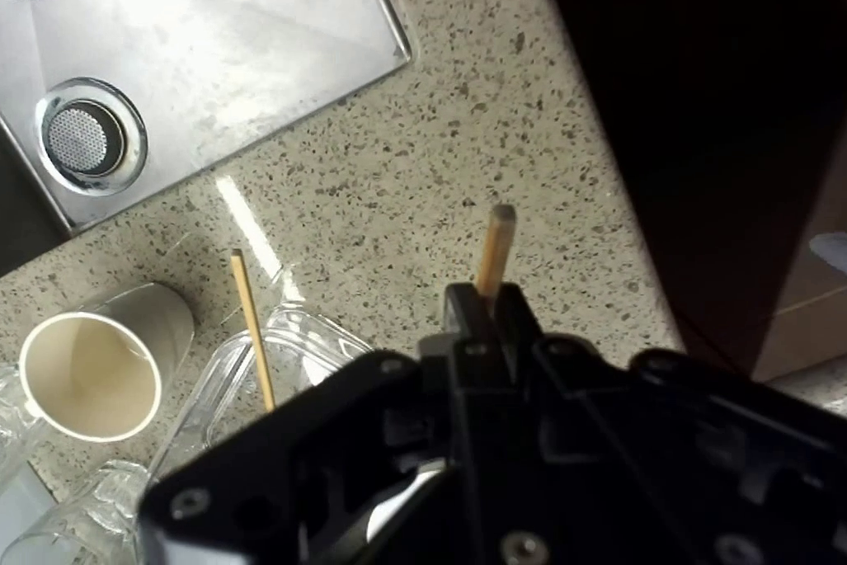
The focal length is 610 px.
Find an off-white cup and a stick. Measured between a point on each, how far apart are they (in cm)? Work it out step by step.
Off-white cup: at (101, 353), depth ~ 43.8 cm
Stick: at (260, 349), depth ~ 36.5 cm
Offset across the image ~ 12.9 cm
Depth offset = 43.8 - 36.5 = 7.3 cm
Distance = sqrt(offset across the image**2 + depth offset**2) = sqrt(12.9**2 + 7.3**2) = 14.8 cm
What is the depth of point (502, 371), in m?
0.121
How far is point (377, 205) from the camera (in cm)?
42.1
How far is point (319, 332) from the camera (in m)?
0.452
